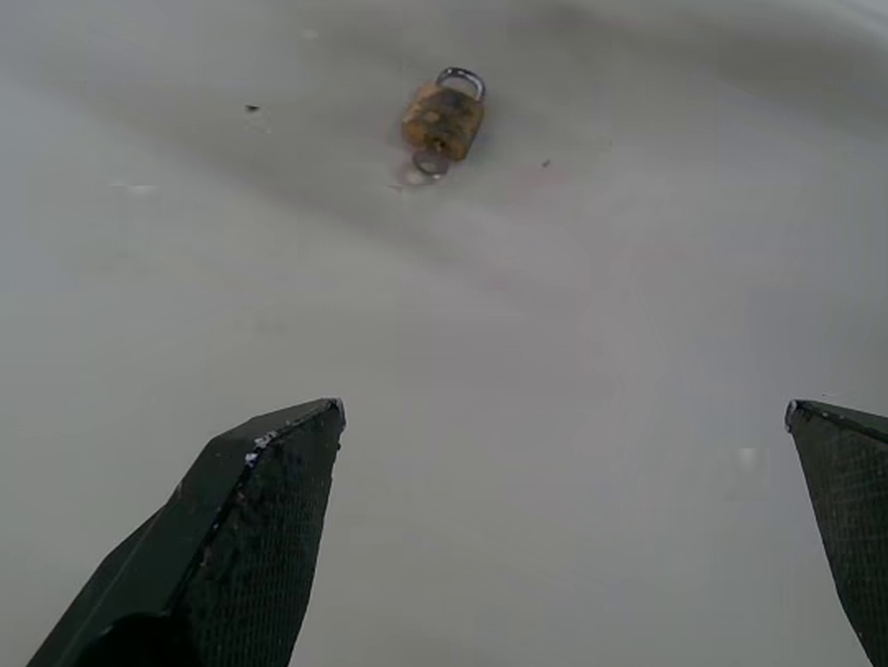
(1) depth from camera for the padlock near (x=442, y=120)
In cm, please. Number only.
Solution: 21.4
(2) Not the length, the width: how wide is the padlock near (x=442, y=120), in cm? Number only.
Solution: 2.4
